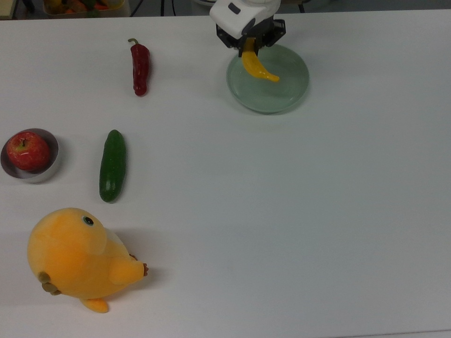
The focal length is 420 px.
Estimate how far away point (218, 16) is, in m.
0.68
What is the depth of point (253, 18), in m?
0.68
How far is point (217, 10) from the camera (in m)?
0.68
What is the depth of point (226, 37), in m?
0.81
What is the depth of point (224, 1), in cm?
67.7
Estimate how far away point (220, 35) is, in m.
0.80
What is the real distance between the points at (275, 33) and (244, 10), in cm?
15.2
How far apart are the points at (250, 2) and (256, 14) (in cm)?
2.1
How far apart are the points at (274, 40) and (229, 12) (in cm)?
17.9
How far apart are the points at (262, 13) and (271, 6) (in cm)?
1.9
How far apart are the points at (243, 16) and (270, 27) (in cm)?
13.2
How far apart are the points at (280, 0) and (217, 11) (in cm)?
10.7
